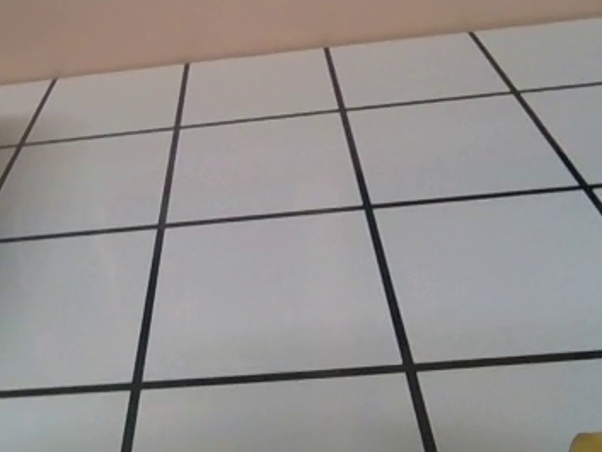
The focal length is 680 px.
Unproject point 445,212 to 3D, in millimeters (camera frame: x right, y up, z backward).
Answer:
(66, 6, -321)

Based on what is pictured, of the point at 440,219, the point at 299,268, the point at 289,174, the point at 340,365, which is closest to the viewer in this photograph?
the point at 340,365

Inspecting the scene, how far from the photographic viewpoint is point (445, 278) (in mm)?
284

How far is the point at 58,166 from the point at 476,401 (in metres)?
0.262

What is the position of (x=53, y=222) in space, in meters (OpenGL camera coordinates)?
(-0.127, 0.002, -0.333)

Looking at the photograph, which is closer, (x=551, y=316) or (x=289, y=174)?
(x=551, y=316)

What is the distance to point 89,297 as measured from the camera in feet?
0.938

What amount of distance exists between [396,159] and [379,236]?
0.216 ft

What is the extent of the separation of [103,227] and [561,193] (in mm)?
218

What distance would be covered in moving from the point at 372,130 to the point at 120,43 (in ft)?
0.667

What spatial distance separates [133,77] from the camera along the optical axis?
469 mm

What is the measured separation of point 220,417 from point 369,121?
0.216 m

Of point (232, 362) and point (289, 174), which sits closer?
point (232, 362)

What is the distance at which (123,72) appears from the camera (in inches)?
18.85

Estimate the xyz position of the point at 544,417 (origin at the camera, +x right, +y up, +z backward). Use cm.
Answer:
(7.8, -6.2, -22.9)

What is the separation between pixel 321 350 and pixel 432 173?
131 millimetres

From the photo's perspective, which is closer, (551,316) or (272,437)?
(272,437)

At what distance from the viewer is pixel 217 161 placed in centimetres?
37.1

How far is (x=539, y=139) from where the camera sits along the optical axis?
367 mm

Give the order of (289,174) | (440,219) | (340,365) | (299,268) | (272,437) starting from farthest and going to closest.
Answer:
(289,174), (440,219), (299,268), (340,365), (272,437)

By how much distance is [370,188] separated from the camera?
1.116 feet

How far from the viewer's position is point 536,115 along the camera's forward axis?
0.388 metres

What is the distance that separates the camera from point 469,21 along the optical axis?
0.485 metres
